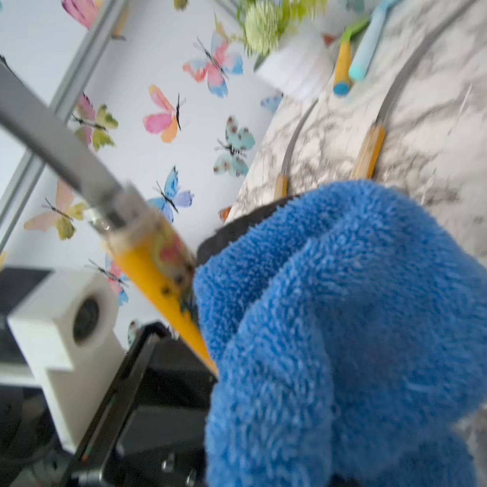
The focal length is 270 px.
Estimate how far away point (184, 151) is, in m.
0.688
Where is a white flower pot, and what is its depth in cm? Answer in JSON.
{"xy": [298, 68], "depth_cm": 48.0}
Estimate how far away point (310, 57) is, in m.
0.477
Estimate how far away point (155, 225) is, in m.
0.096
